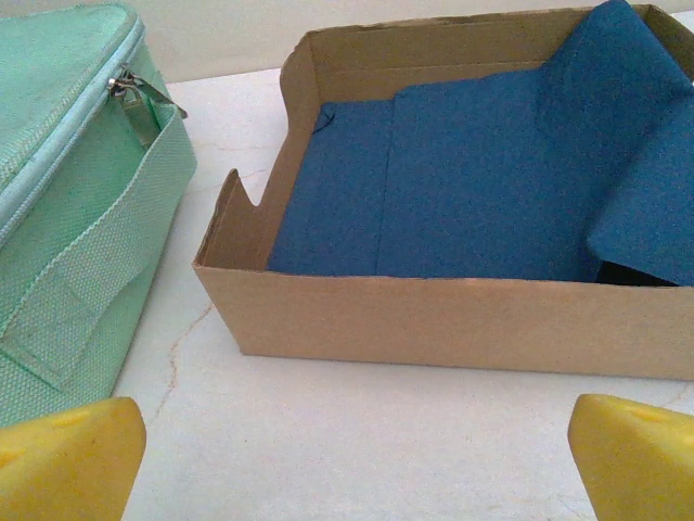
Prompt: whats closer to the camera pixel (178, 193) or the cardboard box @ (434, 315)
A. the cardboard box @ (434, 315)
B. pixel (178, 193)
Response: A.

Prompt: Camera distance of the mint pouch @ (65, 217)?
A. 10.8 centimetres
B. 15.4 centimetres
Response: B.

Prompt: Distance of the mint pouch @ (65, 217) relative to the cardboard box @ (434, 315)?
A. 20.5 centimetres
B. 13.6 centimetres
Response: B.

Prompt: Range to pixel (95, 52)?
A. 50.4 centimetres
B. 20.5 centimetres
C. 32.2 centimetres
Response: B.

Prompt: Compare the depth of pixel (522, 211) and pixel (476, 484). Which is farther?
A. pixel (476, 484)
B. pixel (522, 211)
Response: B.

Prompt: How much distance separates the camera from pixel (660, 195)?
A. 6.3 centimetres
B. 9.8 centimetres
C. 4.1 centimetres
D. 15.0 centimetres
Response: D.

